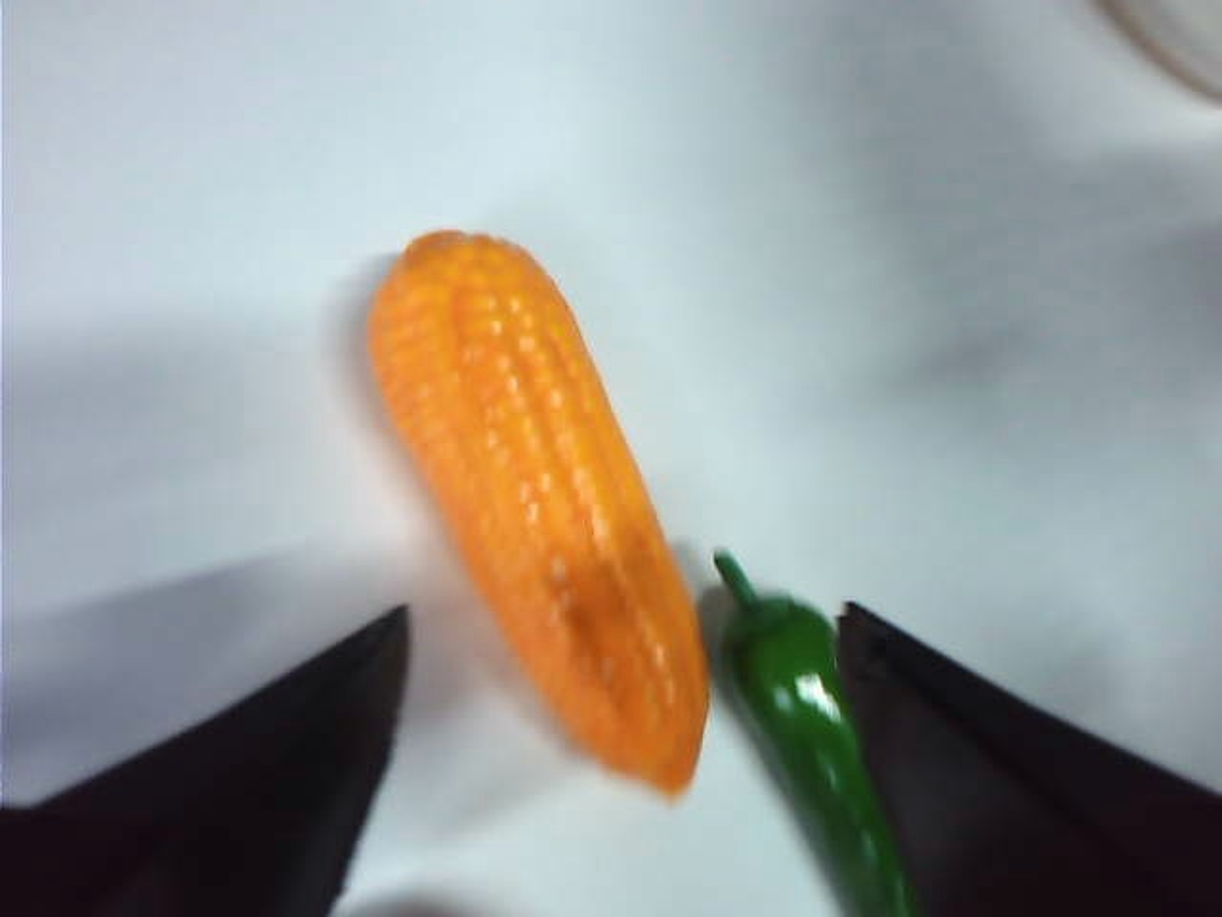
Operator: A person stands in front of the camera, facing it. Which of their hands, right or left, is farther from the cucumber?
(A) left
(B) right
Robot: B
Operator: Suppose the corn gets towed away from the cucumber. Which side of the corn is at the front, right or left?
(A) left
(B) right
Robot: A
Operator: After mirroring the image left-to-right, which would appear higher, the corn or the cucumber?
(A) the corn
(B) the cucumber
Robot: A
